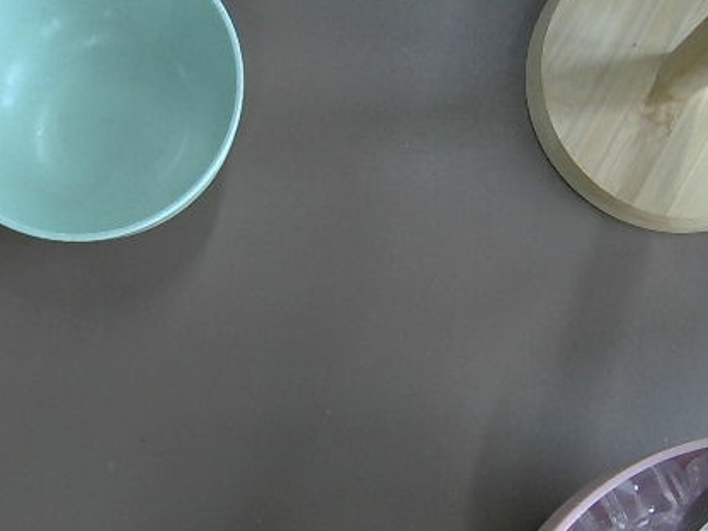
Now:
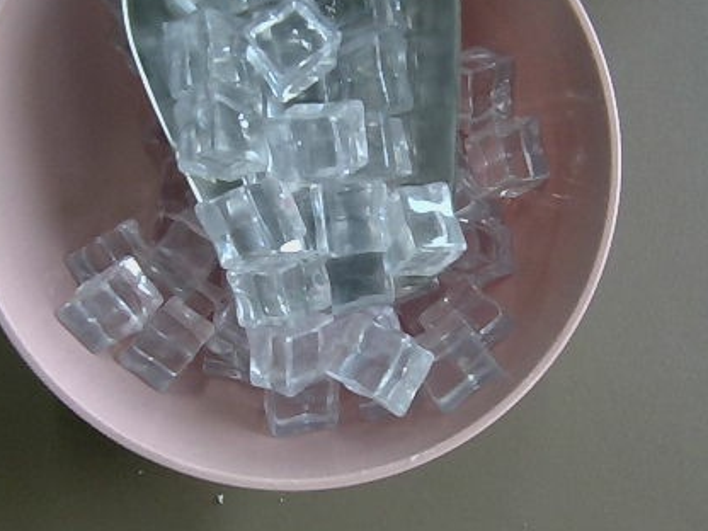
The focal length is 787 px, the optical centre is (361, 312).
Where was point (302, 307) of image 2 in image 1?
out of view
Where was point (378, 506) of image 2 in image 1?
out of view
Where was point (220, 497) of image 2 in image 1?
out of view
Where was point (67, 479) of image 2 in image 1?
out of view
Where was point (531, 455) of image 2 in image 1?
out of view
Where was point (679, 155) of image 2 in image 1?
out of view
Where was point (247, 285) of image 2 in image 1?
out of view
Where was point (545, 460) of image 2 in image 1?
out of view
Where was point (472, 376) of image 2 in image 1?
out of view
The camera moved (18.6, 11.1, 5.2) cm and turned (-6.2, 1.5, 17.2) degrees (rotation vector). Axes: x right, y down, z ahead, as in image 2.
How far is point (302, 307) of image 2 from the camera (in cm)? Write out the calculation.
Same point in image 1: out of view, so can't triangulate
Estimated depth ≈ 24.9 cm
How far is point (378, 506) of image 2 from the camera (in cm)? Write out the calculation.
Same point in image 1: out of view, so can't triangulate
Estimated depth ≈ 33.4 cm
